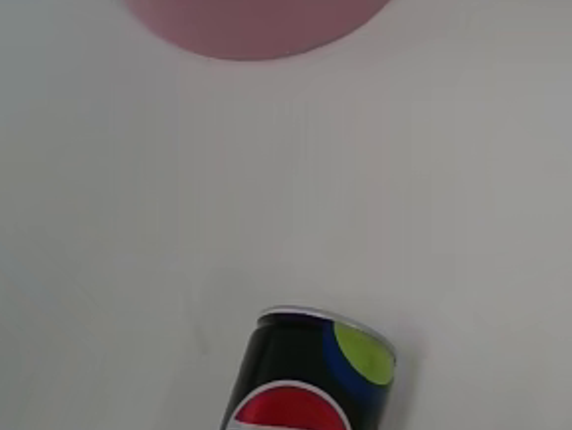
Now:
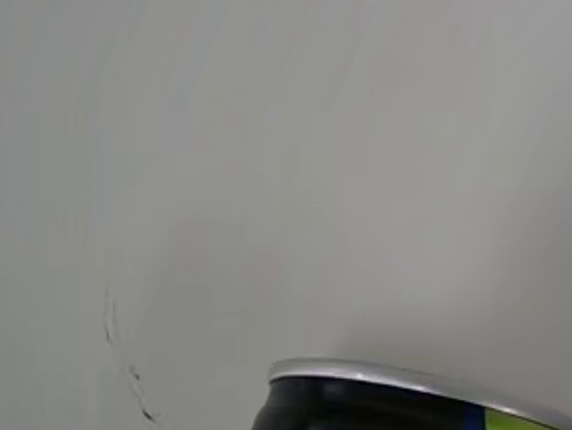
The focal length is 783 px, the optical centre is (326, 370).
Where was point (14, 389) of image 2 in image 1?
[141, 342]
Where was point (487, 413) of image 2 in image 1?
[336, 324]
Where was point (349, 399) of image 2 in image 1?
[285, 319]
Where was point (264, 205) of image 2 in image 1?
[266, 259]
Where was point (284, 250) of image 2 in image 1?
[275, 280]
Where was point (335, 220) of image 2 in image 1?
[300, 267]
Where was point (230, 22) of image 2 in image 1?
[255, 172]
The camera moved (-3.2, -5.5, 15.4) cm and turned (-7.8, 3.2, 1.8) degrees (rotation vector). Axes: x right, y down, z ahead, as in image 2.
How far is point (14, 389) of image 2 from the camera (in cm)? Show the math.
In image 1: (141, 342)
Lens distortion: small
Without the rotation = (141, 342) rotated by (7.8, -3.2, -1.8) degrees = (89, 240)
Shift in y = 240 - 389 = -149 px
Pixels from centre = 240 - 370 = -130 px
Depth = (focal length · move down - pixels from centre · move ahead) / shift = (783 · (-5.5) - (-130) · 15.4) / (-149) = (-4306.5 - (-2002)) / (-149) = -2304.5 / (-149) = 15.5 cm
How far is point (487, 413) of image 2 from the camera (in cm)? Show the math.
In image 1: (336, 324)
Lens distortion: small
Without the rotation = (336, 324) rotated by (7.8, -3.2, -1.8) degrees = (289, 216)
Shift in x = 289 - 487 = -198 px
Pixels from centre = 289 - 326 = -37 px
Depth = (focal length · move right - pixels from centre · move ahead) / shift = (783 · (-3.2) - (-37) · 15.4) / (-198) = (-2505.6 - (-569.8)) / (-198) = -1935.8 / (-198) = 9.8 cm
